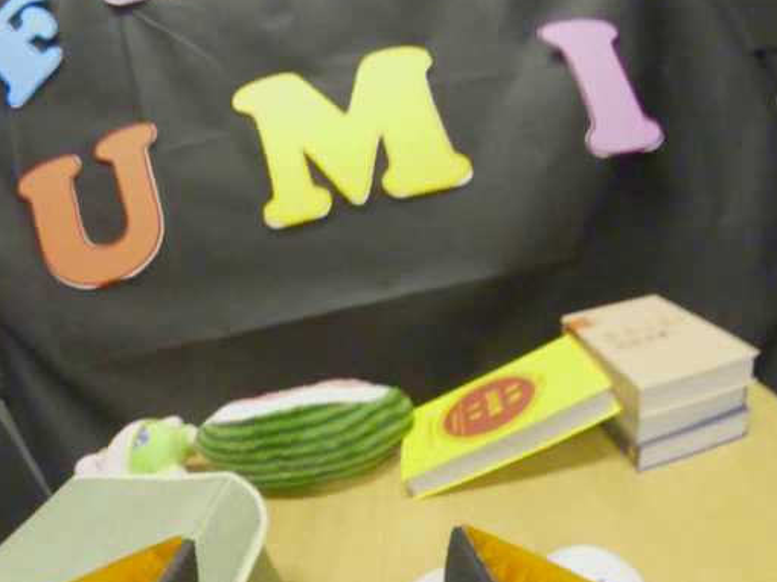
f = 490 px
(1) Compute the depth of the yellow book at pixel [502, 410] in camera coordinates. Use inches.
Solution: 22.4 in
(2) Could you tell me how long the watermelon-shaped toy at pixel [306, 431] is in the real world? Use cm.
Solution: 28.7 cm
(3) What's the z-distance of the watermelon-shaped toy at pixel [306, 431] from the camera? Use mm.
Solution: 596 mm
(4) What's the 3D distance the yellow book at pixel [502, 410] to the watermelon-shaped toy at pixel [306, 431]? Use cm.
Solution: 24.3 cm
